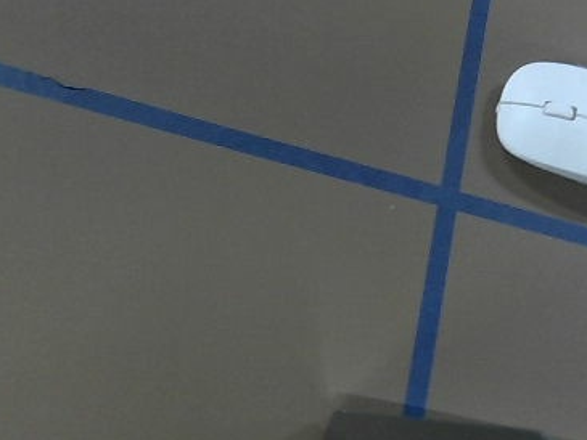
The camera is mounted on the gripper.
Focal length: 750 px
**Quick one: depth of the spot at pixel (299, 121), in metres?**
Roughly 0.348 m from the viewpoint.

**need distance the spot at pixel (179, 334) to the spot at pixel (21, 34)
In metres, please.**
About 0.148 m apart.

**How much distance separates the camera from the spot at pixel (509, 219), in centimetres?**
Close to 35.3 cm.

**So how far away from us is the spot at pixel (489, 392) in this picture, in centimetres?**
33.5 cm.

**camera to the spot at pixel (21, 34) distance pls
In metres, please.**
That's 0.336 m.

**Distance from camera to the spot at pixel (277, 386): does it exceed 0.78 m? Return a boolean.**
False

